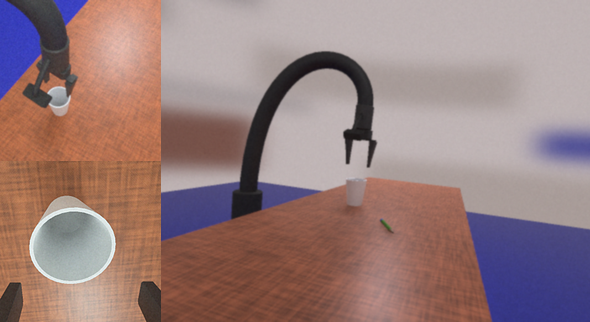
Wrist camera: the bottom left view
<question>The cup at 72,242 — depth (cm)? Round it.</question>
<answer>21</answer>
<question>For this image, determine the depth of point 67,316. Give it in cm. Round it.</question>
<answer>30</answer>
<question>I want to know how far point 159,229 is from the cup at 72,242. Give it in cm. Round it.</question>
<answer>12</answer>
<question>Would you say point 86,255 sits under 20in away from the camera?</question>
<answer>yes</answer>
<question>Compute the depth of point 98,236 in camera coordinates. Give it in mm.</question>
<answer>185</answer>
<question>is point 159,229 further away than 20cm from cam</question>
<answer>yes</answer>
